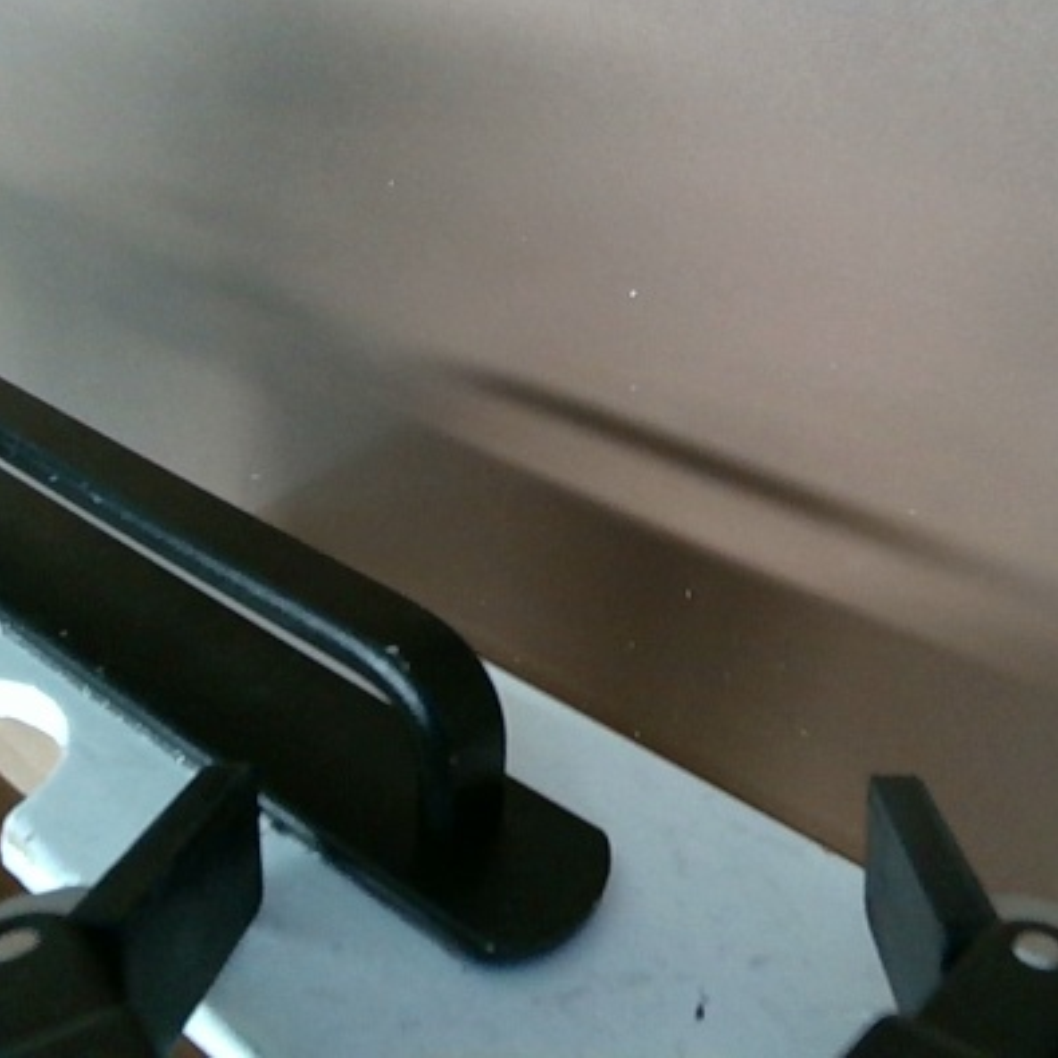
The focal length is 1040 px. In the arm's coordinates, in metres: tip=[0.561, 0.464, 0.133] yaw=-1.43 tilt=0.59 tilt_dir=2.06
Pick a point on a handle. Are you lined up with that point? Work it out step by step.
Handle: at (400, 649)
Where the gripper would land: (860, 521)
Offset right in the image ≈ -0.022 m
Offset up in the image ≈ 0.026 m (measured parallel to the ground, though from here the point appears below the landing spot)
Image right, in the arm's axes = (cos(yaw), sin(yaw)) = (cos(-1.43), sin(-1.43)) = (0.140, -0.990)
Image up, in the arm's axes = (-sin(yaw), cos(yaw)) = (0.990, 0.140)
Move = offset right · image right + offset up · image up = -0.022 · (0.140, -0.990) + 0.026 · (0.990, 0.140) = (0.023, 0.025) m
New position = tip + move = (0.561, 0.464) + (0.023, 0.025) = (0.584, 0.489) m
Length of the move = √(0.023² + 0.025²) = 0.034 m
Lined up (within 0.02 m)? 0.034 ≥ 0.02, so no
